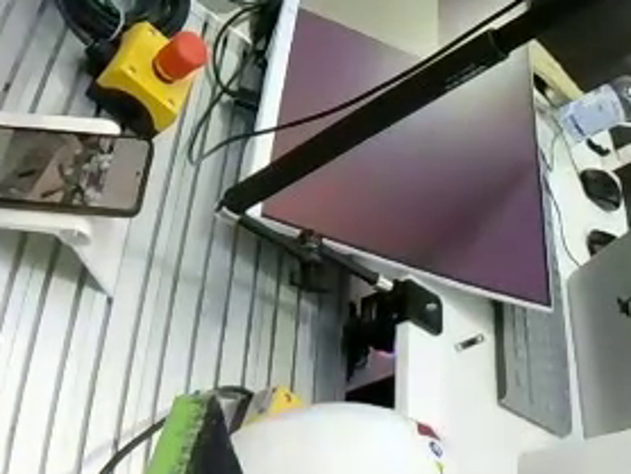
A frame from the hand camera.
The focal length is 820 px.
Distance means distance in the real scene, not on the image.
Between point [157, 89] and point [566, 293], the distance is 611 mm.
Comparing how far point [427, 23] and point [76, 187] are from the camera, the farther is point [427, 23].
Looking through the camera, point [39, 141] is about 630 mm away.
The estimated distance from point [76, 187] to point [427, 23] is 618 mm.
The distance between the lens and point [157, 89] is 742 mm.
Along the camera's viewing axis, point [566, 293] is 1058 mm out.
Point [525, 243] sits 933 mm from the camera.
Point [564, 171] sits 1215 mm from the camera.
